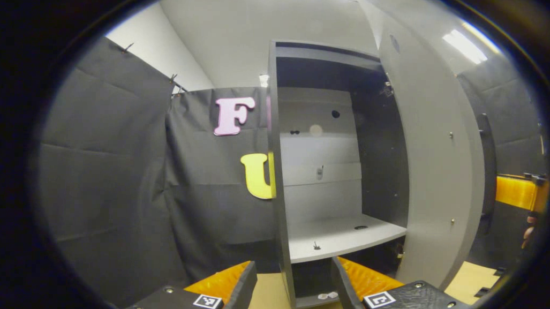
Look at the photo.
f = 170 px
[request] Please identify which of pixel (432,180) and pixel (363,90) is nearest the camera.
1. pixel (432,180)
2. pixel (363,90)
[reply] 1.
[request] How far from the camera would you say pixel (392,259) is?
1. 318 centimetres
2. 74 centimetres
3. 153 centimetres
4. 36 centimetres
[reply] 4.
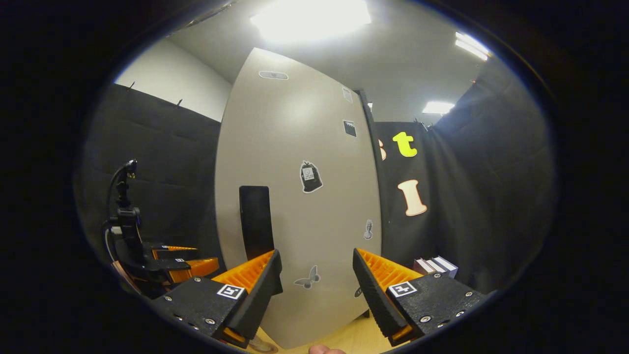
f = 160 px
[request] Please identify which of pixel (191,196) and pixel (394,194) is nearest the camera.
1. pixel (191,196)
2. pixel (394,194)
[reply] 1.
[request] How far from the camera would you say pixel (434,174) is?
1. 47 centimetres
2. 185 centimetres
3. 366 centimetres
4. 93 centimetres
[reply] 4.
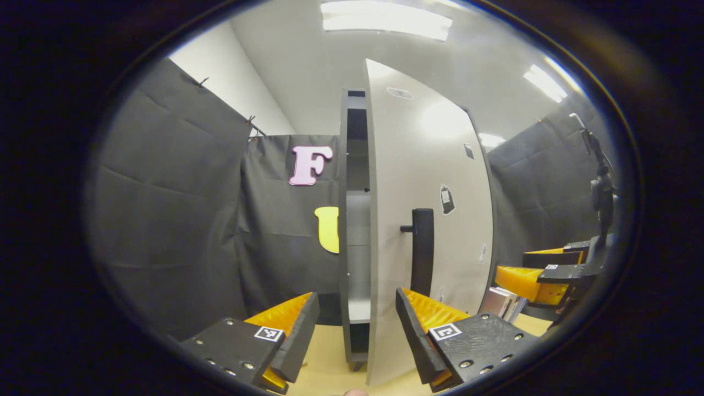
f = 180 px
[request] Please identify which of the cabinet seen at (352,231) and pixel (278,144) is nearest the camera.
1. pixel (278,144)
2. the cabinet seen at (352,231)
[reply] 2.
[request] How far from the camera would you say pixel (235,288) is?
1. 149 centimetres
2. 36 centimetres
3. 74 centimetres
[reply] 3.
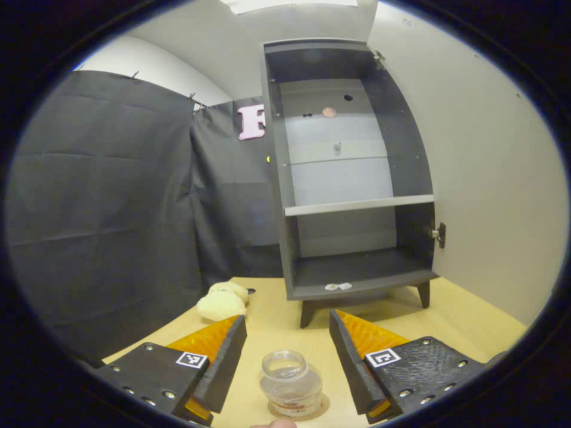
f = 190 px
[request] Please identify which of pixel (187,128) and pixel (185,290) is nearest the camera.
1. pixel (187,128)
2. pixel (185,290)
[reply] 2.
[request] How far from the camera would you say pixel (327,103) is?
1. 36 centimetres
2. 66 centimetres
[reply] 2.
